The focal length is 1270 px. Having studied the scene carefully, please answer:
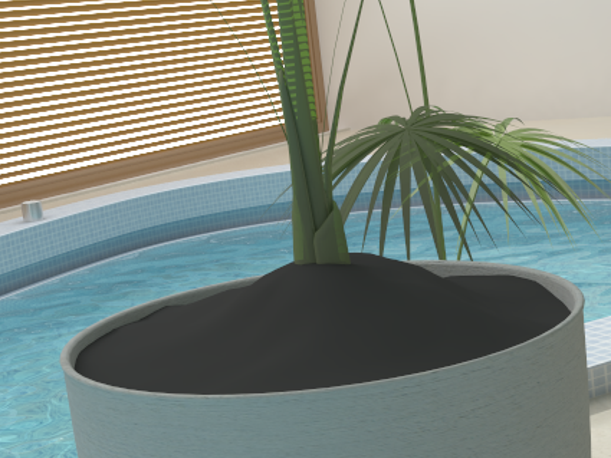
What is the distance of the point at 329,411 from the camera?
131 centimetres

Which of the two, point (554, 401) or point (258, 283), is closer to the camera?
point (554, 401)

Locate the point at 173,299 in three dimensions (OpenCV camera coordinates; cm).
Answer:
(-19, 10, 187)

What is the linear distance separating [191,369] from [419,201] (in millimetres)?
6926

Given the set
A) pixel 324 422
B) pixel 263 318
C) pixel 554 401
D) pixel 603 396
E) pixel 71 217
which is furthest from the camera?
pixel 71 217

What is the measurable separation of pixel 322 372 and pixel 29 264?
6.01 m

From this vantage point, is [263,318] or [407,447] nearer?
[407,447]

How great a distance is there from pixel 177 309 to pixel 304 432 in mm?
541

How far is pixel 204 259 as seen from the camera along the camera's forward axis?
7334 millimetres

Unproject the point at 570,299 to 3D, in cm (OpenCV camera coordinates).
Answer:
(34, 9, 162)

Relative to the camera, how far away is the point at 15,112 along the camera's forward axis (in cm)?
909

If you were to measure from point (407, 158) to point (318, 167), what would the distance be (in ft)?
1.79

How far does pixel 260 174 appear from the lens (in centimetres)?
828

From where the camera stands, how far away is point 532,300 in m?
1.68

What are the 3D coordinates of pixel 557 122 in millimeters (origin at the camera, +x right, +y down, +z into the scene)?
(2006, -848, 10127)

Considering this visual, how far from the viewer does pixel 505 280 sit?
1.78m

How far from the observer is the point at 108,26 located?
32.5 ft

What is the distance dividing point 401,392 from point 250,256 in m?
5.95

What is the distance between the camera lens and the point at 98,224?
757 cm

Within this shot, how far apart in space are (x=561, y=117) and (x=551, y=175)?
7803 millimetres

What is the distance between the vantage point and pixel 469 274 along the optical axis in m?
1.86

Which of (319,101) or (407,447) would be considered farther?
(319,101)

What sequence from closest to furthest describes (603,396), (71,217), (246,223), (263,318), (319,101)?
(263,318), (603,396), (71,217), (246,223), (319,101)
